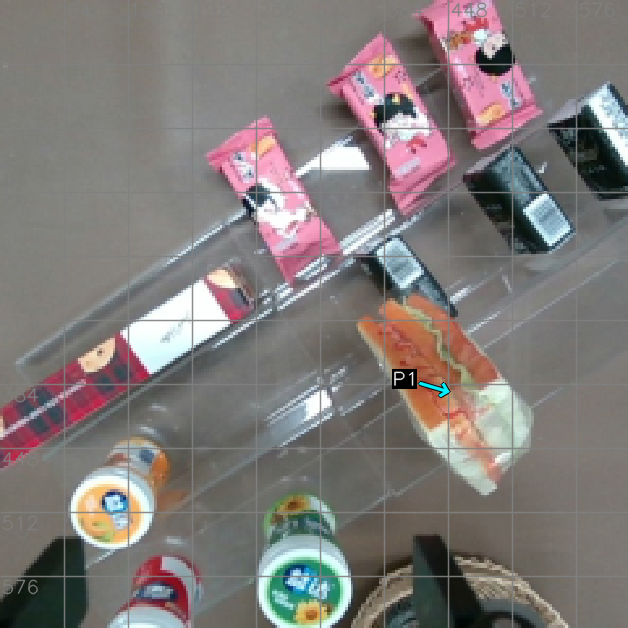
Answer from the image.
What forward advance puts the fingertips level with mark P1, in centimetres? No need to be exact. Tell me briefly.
Still 14 centimeters.

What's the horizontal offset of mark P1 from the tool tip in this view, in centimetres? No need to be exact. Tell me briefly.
For mark P1: 9 centimeters to the right.

